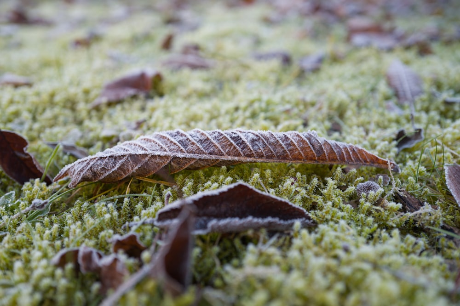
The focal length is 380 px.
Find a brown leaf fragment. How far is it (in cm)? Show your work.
Pixel: (214, 154)
Opposite edges: (54, 178), (393, 162)
Span in pixels = √((393 - 54)² + (178 - 162)²) = 339 px
Real span ≈ 13.5 cm
Distance from the camera = focal length × real span / span in pixels = 380 × 13.5 / 339 = 15.1 cm
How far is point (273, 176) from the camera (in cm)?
15.4
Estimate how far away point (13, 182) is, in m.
0.170
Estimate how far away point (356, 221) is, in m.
0.137
